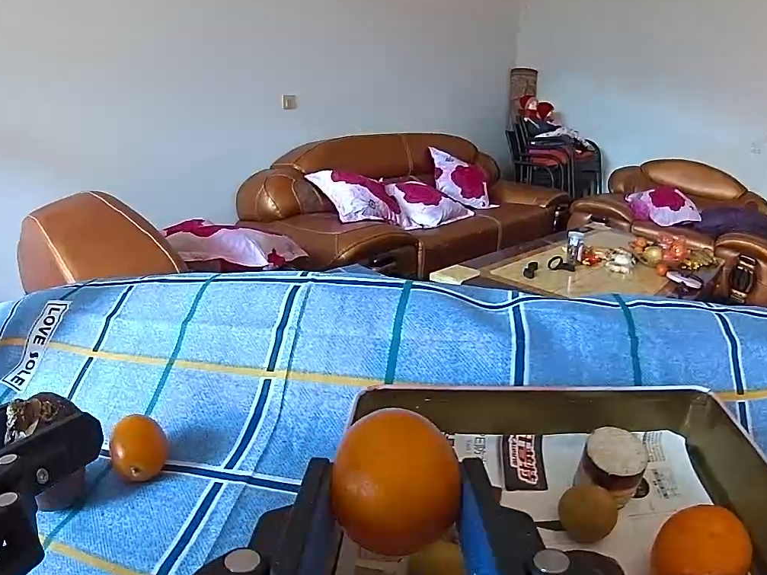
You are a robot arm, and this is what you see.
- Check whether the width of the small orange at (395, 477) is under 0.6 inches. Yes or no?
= no
